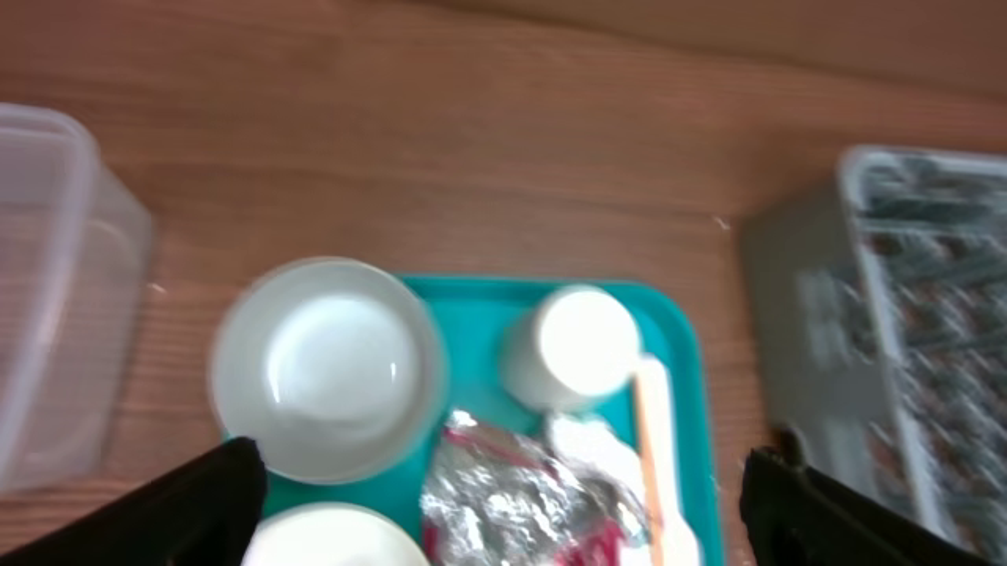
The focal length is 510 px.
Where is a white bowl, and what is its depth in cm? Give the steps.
Pixel: (329, 365)
Endpoints: (248, 291), (410, 453)
Size in the image = √((410 − 248)² + (453 − 291)²) = 229 px
Actual size ≈ 13.0 cm
Distance from the camera = focal length × actual size / size in the image = 510 × 13.0 / 229 = 29.0 cm
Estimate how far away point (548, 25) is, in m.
0.44
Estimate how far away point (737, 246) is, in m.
0.41
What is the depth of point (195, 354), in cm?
31.7
